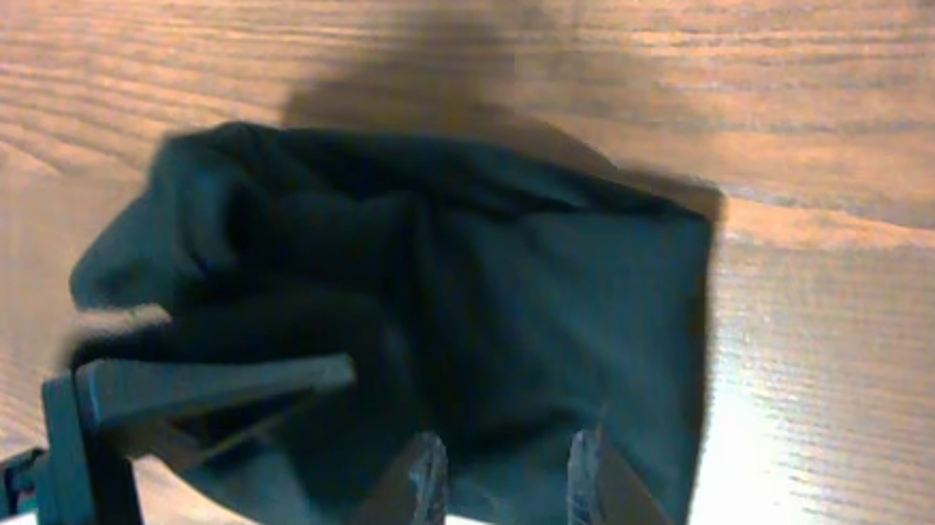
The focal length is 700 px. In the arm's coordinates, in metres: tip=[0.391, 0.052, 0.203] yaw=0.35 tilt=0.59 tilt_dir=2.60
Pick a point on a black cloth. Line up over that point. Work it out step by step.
Black cloth: pixel (436, 255)
Where the gripper would land: (704, 322)
Error right in the image ≈ -0.120 m
Error up in the image ≈ 0.027 m
Image right, in the arm's axes = (cos(yaw), sin(yaw)) = (cos(0.35), sin(0.35)) = (0.939, 0.343)
Image up, in the arm's axes = (-sin(yaw), cos(yaw)) = (-0.343, 0.939)
Move = error right × image right + error up × image up = -0.120 × (0.939, 0.343) + 0.027 × (-0.343, 0.939) = (-0.122, -0.016) m
New position = tip + move = (0.391, 0.052) + (-0.122, -0.016) = (0.269, 0.036) m
Distance to move = √((-0.122)² + (-0.016)²) = 0.123 m
Lined up before moving (within 0.02 m)? 0.123 ≥ 0.02, so no
